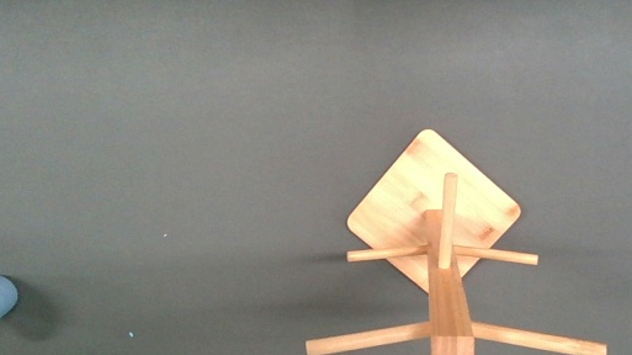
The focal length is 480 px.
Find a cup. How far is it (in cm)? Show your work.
Position in the image: (0, 296)
Opposite edges: (4, 276), (4, 317)
Apparent size = 317 - 276 = 41 px
Physical size ≈ 5.6 cm
Depth = focal length × physical size / apparent size = 480 × 5.6 / 41 = 65.6 cm
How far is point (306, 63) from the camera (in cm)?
57.4
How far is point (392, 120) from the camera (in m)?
0.583
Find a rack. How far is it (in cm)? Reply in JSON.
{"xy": [447, 282], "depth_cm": 35.8}
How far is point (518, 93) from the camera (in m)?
0.568
